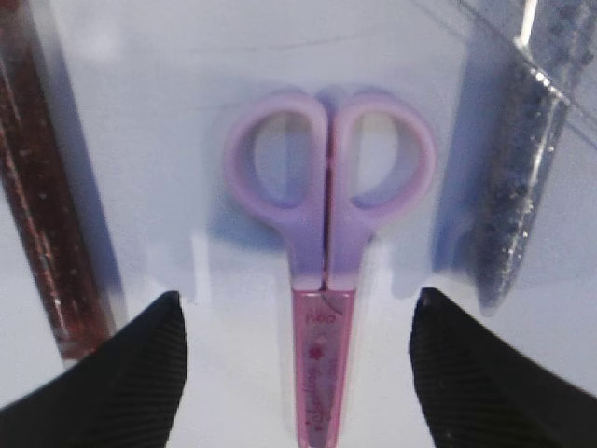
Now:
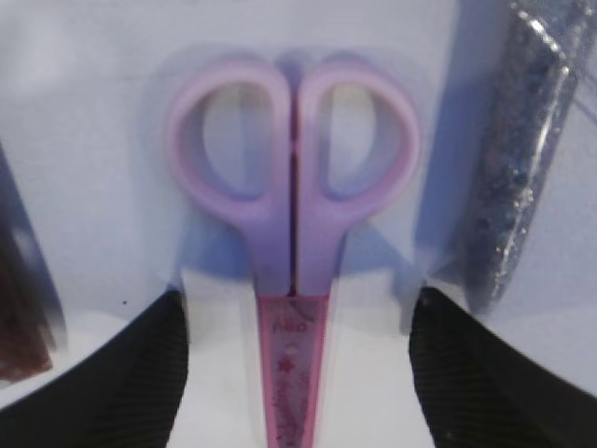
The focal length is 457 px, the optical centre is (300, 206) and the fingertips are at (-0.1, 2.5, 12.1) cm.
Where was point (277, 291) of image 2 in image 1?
[310, 286]
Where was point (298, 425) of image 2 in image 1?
[325, 410]
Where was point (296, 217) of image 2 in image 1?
[329, 222]
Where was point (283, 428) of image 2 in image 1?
[311, 413]
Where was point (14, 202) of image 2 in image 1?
[94, 197]
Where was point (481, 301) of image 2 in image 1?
[490, 296]
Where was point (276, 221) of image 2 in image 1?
[312, 225]
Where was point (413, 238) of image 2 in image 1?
[430, 240]
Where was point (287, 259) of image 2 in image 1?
[320, 258]
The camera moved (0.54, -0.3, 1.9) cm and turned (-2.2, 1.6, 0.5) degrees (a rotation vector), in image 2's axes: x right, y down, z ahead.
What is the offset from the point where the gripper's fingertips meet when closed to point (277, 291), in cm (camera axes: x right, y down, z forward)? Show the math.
In image 1: (310, 286)
Lens distortion: small
With the camera's turn undone = (310, 286) rotated by (2.2, -1.6, -0.5) degrees = (298, 268)
Disparity in y = 268 - 291 = -23 px
Pixels from centre = 268 - 206 = 62 px
Depth = (focal length * move down - pixels from centre * move ahead) / disparity = (457 * (-0.3) - 62 * 1.9) / (-23) = (-137.1 - 117.8) / (-23) = -254.9 / (-23) = 11.1 cm
Right of the camera = (x - centre x) * depth / focal length = (277 - 300) * 11.1 / 457 = -0.6 cm
Down from the camera = (y - centre y) * depth / focal length = (291 - 206) * 11.1 / 457 = 2.1 cm
Offset = (right, down, depth) - fingertips = (-0.6, 2.1, 11.1) - (-0.1, 2.5, 12.1) = (-0.5, -0.4, -1.0) cm
If I closed now, would that point be between the fingertips? yes
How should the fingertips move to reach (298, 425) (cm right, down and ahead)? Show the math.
In image 1: (325, 410)
Lens distortion: small
With the camera's turn undone = (325, 410) rotated by (2.2, -1.6, -0.5) degrees = (314, 389)
Disparity in y = 389 - 425 = -36 px
Pixels from centre = 389 - 206 = 183 px
Depth = (focal length * move down - pixels from centre * move ahead) / disparity = (457 * (-0.3) - 183 * 1.9) / (-36) = (-137.1 - 347.7) / (-36) = -484.8 / (-36) = 13.5 cm
Right of the camera = (x - centre x) * depth / focal length = (298 - 300) * 13.5 / 457 = -0.1 cm
Down from the camera = (y - centre y) * depth / focal length = (425 - 206) * 13.5 / 457 = 6.5 cm
Offset = (right, down, depth) - fingertips = (-0.1, 6.5, 13.5) - (-0.1, 2.5, 12.1) = (0.0, 4.0, 1.4) cm
If I closed now, would that point be between the fingertips? no
